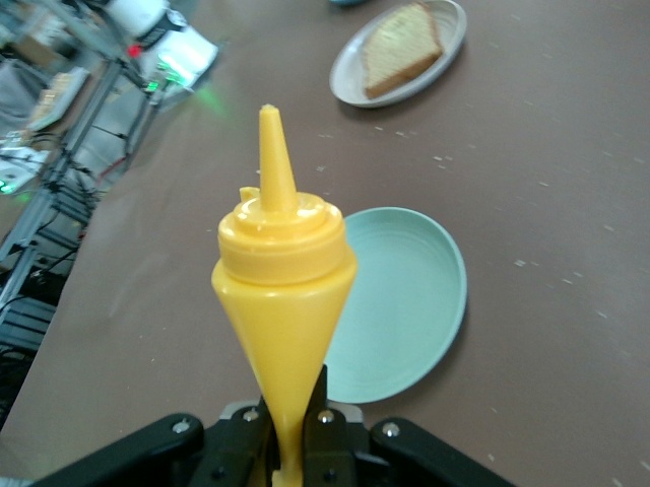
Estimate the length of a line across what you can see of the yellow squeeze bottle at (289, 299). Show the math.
Physical size ≈ 3.7 cm
Edge pixels: (212, 280), (339, 312)
Size in pixels = √((339 − 212)² + (312 − 280)²) = 131 px
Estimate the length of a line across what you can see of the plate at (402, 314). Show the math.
Physical size ≈ 17.8 cm
Edge pixels: (386, 397), (413, 210)
Size in pixels = √((413 − 386)² + (397 − 210)²) = 189 px
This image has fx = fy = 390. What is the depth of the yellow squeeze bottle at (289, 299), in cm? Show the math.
Distance from the camera = focal length × physical size ÷ size in pixels = 390 × 3.7 ÷ 131 = 11.0 cm
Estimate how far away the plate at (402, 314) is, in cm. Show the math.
Distance from the camera = focal length × physical size ÷ size in pixels = 390 × 17.8 ÷ 189 = 36.7 cm
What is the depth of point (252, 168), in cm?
64.1
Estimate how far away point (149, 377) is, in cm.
52.5
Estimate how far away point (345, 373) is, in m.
0.365
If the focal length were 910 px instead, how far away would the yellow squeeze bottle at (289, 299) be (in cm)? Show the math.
Distance from the camera = focal length × physical size ÷ size in pixels = 910 × 3.7 ÷ 131 = 25.7 cm
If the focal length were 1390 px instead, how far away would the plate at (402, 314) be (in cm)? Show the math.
Distance from the camera = focal length × physical size ÷ size in pixels = 1390 × 17.8 ÷ 189 = 130.9 cm
